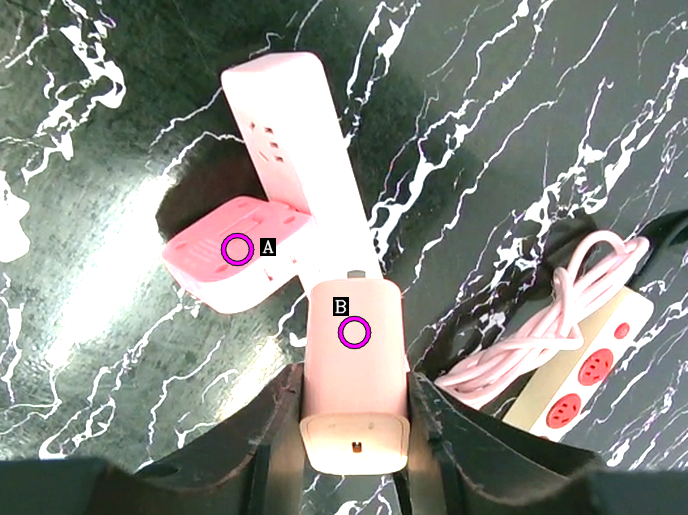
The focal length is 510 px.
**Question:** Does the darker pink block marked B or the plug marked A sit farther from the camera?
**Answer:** The plug.

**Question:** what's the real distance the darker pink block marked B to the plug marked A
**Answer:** 91 millimetres.

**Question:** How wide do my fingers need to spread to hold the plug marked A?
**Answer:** 57 millimetres.

